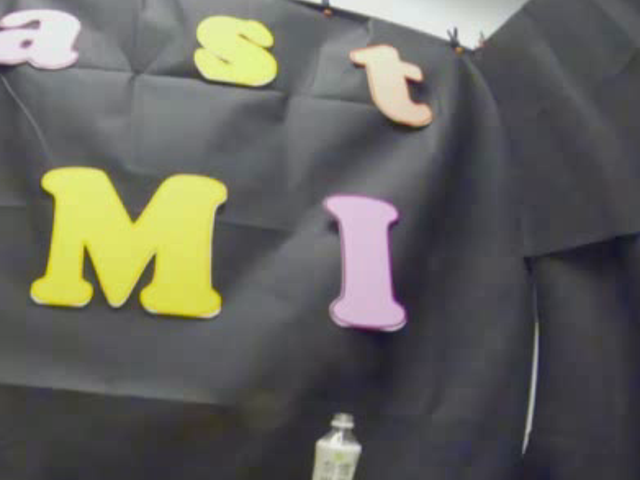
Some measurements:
Tell me the distance from the viewpoint to the surface at (x=301, y=339). Answer: It's about 37.4 in away.
Please estimate how far the surface at (x=135, y=431) lies from the surface at (x=329, y=82). Answer: Approximately 37.6 in.
Estimate depth: the surface at (x=90, y=123). Answer: It's roughly 37.9 in from the lens.
Say the depth of the surface at (x=331, y=392). Answer: Somewhere near 37.0 in.
Please tell me the depth of the surface at (x=329, y=82) as seen from the camera. Answer: Looks like 46.8 in.
